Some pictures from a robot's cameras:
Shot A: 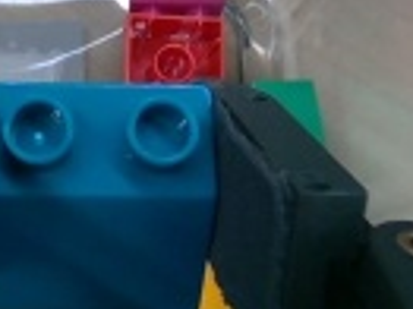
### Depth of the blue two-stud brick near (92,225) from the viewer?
It's roughly 0.091 m from the lens.

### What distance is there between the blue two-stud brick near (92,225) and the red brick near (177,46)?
Around 0.142 m.

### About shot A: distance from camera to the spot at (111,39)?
The camera is 0.248 m from the spot at (111,39).

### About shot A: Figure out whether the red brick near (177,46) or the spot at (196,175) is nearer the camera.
I'd say the spot at (196,175).

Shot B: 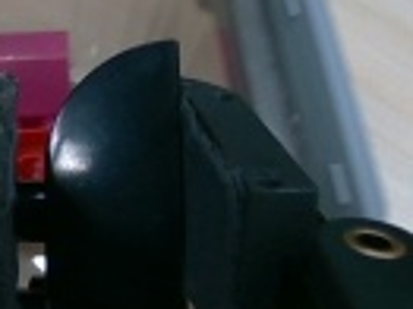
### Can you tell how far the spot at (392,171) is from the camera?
Approximately 0.305 m.

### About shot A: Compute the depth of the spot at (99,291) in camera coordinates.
Approximately 0.096 m.

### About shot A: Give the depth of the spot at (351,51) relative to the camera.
It's roughly 0.262 m from the lens.

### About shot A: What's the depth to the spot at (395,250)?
Somewhere near 0.076 m.

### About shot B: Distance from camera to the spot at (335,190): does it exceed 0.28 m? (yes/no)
No

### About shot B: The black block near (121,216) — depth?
Close to 0.092 m.

